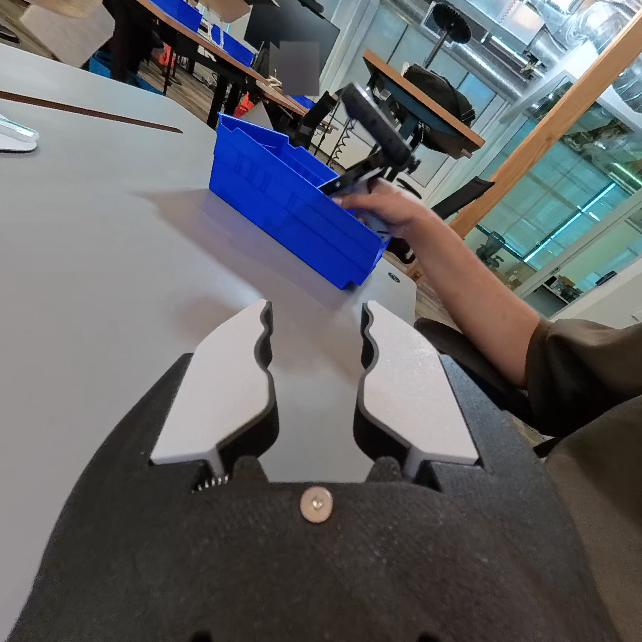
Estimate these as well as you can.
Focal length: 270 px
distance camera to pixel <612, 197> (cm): 441
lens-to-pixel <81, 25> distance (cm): 169
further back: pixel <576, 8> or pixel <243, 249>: pixel <576, 8>
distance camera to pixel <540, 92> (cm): 357
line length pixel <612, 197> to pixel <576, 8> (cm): 296
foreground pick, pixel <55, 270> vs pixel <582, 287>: pixel <55, 270>
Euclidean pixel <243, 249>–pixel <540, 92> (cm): 529
